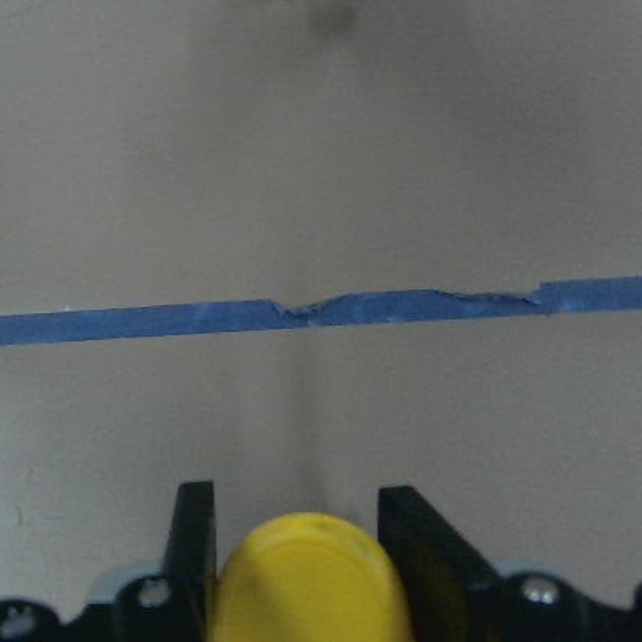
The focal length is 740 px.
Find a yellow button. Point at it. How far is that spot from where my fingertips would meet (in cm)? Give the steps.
Where the fingertips would meet: pixel (300, 527), depth: about 16.0 cm
Yellow button: pixel (309, 579), depth: about 13.8 cm
Forward = object depth - fingertip depth = 13.8 - 16.0 = -2.2 cm
Right of the fingertips: about 0.0 cm
Down from the fingertips: about 0.2 cm
Distance = sqrt(forward^2 + right^2 + down^2) = sqrt((-2.2)^2 + 0.0^2 + 0.2^2) = 2.2 cm
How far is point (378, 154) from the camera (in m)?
0.237
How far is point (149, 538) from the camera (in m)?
0.225
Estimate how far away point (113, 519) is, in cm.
22.8
